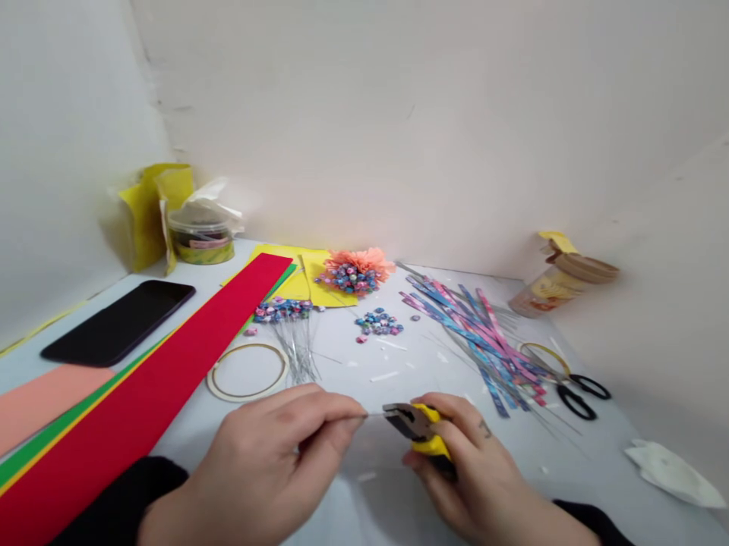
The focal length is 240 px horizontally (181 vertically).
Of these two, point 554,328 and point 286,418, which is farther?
point 554,328

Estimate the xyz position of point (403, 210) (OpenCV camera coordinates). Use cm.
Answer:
(9.7, -20.6, 59.6)

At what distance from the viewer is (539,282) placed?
0.477 meters

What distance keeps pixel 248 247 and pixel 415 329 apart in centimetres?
40.5

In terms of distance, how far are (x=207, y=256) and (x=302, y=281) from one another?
0.588ft

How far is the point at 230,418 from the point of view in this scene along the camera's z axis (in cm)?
13.1

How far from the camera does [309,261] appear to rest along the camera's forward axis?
1.625ft

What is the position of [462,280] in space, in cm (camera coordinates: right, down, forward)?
(23.4, 2.4, 58.1)

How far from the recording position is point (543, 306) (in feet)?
1.586

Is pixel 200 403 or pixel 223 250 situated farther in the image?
pixel 223 250

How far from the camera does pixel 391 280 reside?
519 millimetres

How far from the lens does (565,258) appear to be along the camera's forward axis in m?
0.438

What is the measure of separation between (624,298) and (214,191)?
2.576 feet

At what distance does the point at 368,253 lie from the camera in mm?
493

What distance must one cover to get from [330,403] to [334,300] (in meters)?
0.281

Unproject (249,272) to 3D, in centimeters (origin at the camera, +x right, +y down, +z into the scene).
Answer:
(-20.4, -0.2, 41.7)

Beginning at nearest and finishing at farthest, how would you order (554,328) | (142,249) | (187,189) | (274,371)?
(274,371), (142,249), (187,189), (554,328)

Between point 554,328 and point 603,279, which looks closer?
point 603,279

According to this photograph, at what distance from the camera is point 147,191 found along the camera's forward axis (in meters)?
0.307

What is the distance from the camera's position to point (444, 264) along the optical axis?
61.3cm

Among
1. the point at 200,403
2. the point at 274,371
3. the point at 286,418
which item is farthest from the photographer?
the point at 274,371

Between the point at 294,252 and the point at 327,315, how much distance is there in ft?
0.708

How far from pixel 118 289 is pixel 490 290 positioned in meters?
0.698
